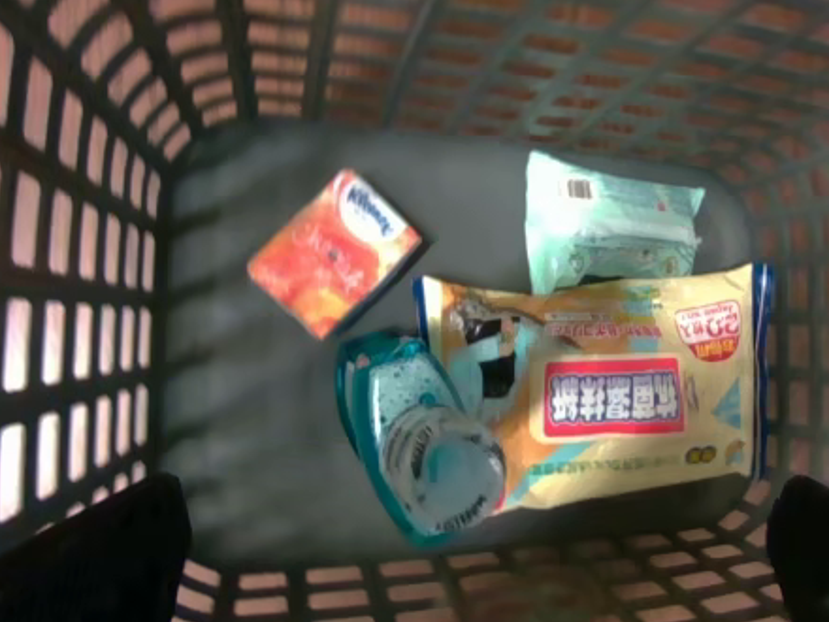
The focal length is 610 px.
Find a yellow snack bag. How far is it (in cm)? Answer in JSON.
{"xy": [609, 372], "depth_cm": 33.6}
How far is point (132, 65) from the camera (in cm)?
22.1
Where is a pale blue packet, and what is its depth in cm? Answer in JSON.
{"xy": [609, 227], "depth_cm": 35.0}
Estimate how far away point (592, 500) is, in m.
0.353
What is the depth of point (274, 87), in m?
0.280
